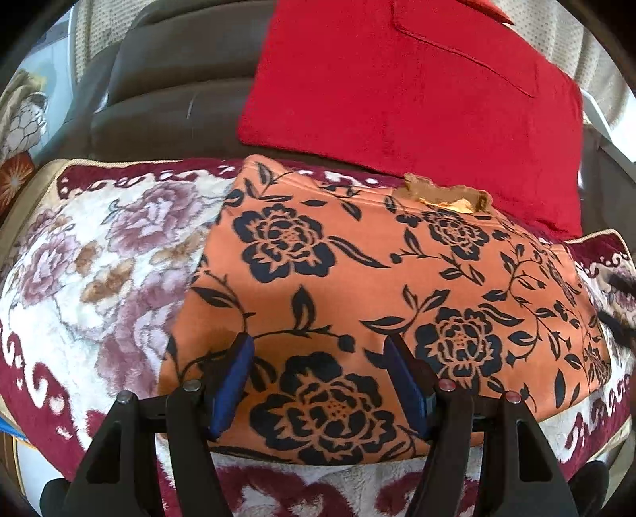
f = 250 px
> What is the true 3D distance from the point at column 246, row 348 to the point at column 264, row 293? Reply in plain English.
I get 2.2 in.
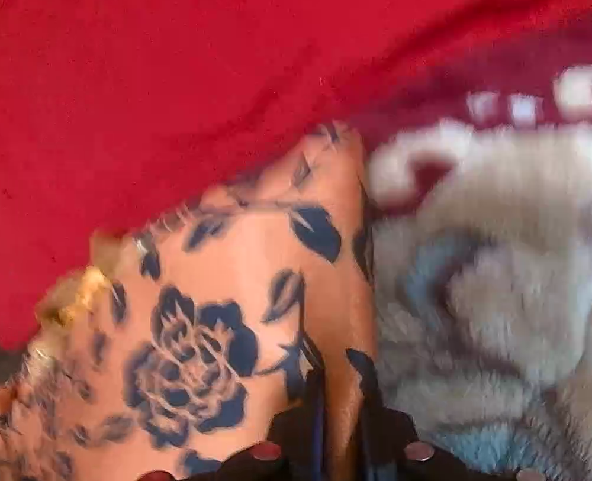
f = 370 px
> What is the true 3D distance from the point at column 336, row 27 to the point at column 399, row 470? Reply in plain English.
I get 8.9 in.
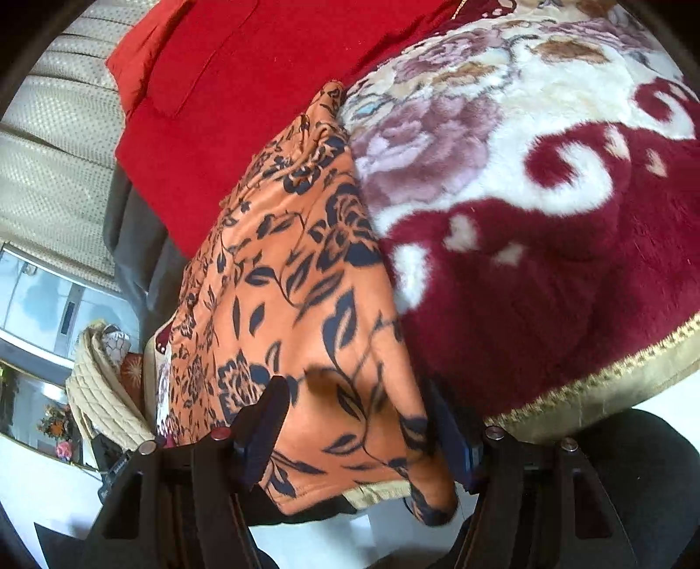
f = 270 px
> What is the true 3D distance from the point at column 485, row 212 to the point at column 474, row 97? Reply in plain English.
I get 3.8 in.
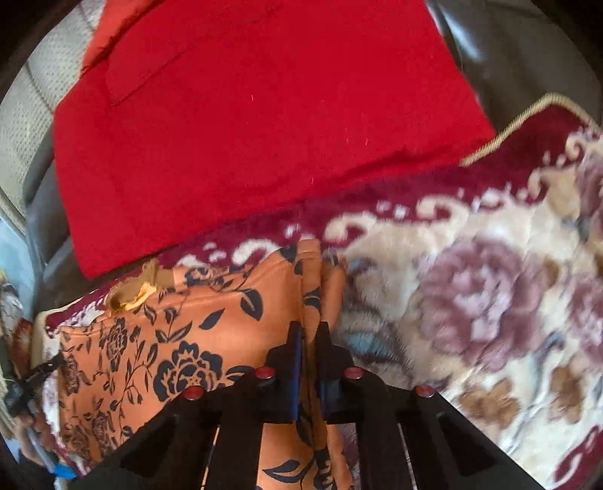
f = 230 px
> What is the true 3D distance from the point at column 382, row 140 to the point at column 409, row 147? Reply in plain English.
I get 1.7 in.
